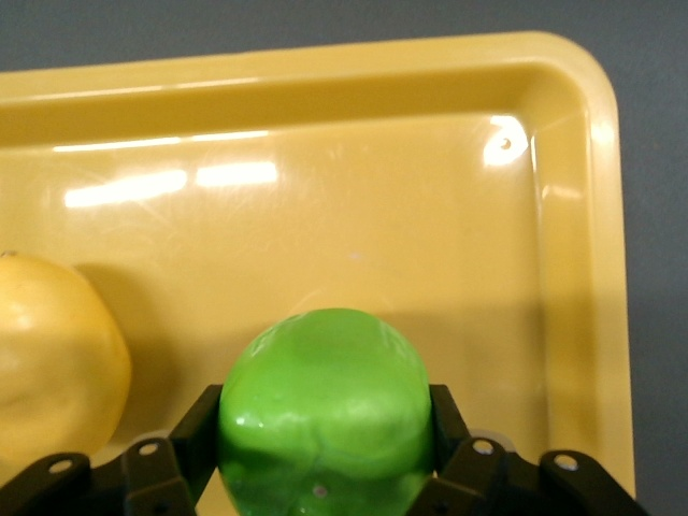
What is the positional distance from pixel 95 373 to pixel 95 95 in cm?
11.6

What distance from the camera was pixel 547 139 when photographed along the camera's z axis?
193 mm

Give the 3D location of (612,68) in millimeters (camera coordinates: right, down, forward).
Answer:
(130, -94, 202)

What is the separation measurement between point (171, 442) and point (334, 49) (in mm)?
155

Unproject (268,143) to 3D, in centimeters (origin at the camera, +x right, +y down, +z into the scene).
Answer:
(-3.8, -5.7, 20.3)

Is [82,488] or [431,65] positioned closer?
[82,488]

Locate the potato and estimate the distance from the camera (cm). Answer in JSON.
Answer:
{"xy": [53, 356], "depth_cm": 15.8}

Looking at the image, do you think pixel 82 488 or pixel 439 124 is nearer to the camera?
pixel 82 488

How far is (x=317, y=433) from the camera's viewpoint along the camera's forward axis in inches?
4.91

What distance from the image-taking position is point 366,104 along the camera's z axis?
19.1 cm

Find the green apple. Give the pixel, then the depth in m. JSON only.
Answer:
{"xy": [325, 403], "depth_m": 0.128}

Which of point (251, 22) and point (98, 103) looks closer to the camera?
point (98, 103)

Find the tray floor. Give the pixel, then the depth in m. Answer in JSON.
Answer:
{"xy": [377, 214], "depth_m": 0.204}

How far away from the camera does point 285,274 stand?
20.6 centimetres

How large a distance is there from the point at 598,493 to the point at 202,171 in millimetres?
195

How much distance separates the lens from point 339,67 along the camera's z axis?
172mm

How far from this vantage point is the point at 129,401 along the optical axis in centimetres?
20.9

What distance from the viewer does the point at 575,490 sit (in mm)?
92

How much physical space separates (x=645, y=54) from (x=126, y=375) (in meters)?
0.29

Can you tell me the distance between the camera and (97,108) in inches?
7.16
